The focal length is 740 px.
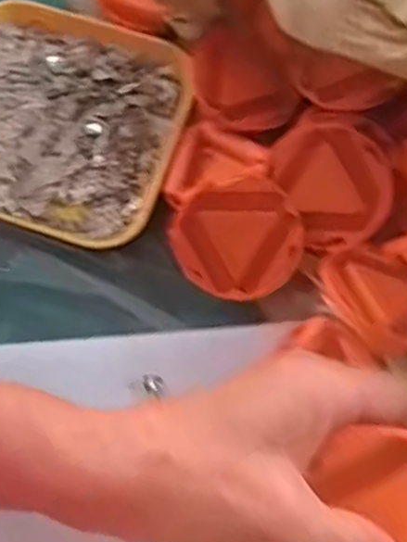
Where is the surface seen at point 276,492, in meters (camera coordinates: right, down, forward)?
(0.021, 0.064, 0.225)

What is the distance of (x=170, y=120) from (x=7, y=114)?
0.322ft

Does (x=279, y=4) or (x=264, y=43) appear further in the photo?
(x=264, y=43)

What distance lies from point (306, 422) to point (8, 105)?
0.946ft

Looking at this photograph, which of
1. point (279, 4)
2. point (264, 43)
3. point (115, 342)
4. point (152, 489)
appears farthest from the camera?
point (264, 43)

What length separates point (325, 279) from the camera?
377mm

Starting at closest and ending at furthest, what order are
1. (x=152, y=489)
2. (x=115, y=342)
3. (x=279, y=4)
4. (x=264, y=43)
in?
(x=152, y=489) → (x=279, y=4) → (x=115, y=342) → (x=264, y=43)

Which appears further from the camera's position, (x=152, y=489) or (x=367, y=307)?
(x=367, y=307)

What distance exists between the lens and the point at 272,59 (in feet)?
1.406

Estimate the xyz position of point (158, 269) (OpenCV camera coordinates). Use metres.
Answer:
(-0.025, -0.001, 0.406)

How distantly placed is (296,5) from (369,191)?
0.113 meters

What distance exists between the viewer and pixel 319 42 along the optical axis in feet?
1.071

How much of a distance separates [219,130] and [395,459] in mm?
232

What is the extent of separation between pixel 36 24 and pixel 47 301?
19.3cm

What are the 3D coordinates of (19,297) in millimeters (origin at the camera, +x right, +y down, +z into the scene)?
(-99, 14, 393)

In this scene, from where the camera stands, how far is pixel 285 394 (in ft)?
0.788

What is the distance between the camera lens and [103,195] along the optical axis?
0.425 metres

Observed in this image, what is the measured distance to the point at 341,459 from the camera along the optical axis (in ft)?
0.828

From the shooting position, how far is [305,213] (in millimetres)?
403

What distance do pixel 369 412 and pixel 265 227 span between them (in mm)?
159

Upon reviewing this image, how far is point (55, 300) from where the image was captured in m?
0.394

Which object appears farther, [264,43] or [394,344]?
[264,43]

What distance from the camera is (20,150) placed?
0.428 metres
